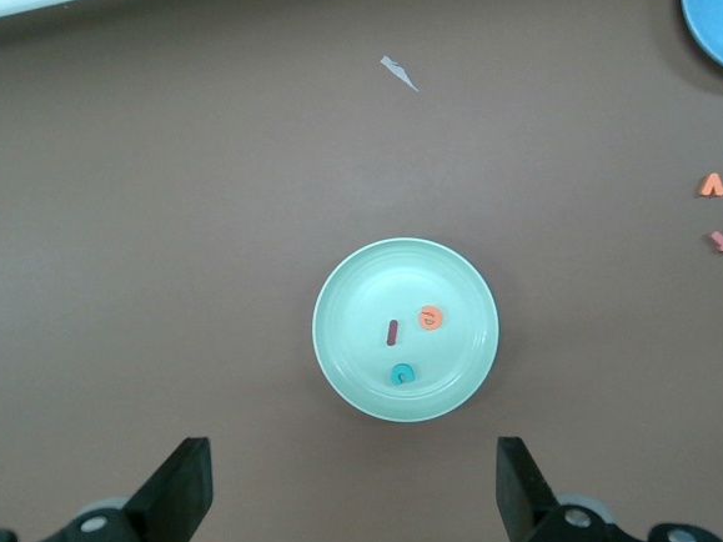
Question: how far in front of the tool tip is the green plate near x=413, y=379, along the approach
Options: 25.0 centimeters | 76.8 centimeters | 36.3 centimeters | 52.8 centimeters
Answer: 36.3 centimeters

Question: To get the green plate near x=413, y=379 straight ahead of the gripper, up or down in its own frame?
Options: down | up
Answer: down

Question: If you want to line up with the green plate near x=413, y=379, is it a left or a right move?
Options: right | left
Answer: right

